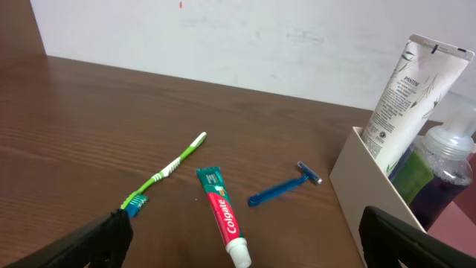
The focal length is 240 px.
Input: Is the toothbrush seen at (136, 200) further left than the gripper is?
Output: yes
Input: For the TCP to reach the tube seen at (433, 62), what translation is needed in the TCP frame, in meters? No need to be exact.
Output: 0.19 metres to the right, 0.03 metres up and 0.17 metres forward
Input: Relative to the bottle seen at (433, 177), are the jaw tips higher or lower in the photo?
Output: lower
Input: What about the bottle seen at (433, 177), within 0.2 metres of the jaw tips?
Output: no
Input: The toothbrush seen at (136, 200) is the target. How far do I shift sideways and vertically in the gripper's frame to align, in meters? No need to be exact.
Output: 0.12 metres to the left and 0.12 metres down
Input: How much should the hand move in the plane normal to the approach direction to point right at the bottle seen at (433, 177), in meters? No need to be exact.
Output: 0.21 metres to the right and 0.08 metres down
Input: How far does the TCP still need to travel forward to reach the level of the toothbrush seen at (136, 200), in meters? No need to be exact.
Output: 0.14 metres
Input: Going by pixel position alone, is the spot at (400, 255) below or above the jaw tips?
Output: below
